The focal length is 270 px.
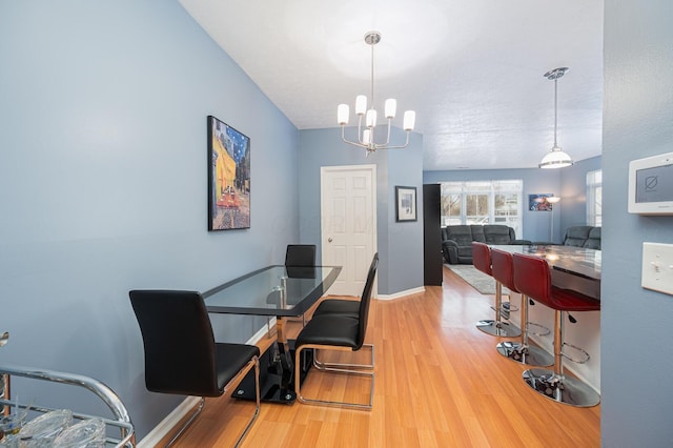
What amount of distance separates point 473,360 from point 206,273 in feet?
7.63

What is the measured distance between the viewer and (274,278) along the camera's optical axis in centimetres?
243

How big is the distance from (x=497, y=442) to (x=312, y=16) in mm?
2867

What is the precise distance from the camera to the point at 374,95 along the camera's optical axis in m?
3.03

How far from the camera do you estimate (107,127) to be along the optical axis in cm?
126

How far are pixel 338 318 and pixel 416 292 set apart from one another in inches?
101

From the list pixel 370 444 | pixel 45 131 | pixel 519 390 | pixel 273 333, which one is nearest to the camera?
pixel 45 131

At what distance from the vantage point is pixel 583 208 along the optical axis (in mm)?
6691

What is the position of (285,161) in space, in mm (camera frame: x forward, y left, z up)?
(3662, 698, 857)

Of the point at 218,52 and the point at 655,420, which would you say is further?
the point at 218,52

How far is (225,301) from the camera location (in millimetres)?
1740

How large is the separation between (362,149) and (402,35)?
208cm

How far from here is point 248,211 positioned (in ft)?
8.54

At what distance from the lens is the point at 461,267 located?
252 inches

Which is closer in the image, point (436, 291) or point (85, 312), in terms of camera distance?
point (85, 312)

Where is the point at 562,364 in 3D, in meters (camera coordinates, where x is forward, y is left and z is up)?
(2.07, -1.75, -1.09)

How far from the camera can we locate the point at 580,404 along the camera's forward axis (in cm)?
174

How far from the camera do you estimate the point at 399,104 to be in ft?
10.8

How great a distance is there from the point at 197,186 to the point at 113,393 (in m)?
1.51

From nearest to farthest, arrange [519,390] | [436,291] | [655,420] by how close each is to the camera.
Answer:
[655,420], [519,390], [436,291]

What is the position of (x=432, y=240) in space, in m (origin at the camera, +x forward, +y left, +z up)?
(4.70, -1.69, -0.29)

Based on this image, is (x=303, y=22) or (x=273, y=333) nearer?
(x=303, y=22)

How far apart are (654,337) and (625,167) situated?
0.44 metres
